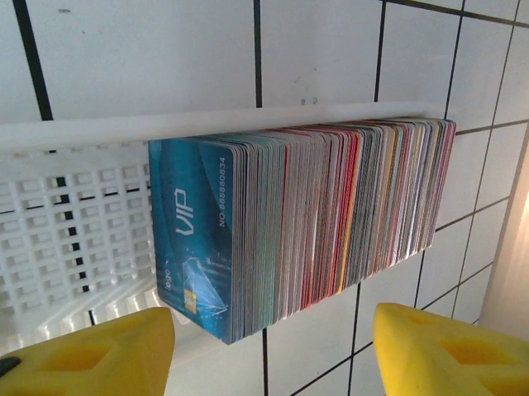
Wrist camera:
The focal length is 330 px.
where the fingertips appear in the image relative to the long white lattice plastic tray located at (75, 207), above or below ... Below
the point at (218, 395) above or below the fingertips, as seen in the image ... Below
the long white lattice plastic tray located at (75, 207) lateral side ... Left
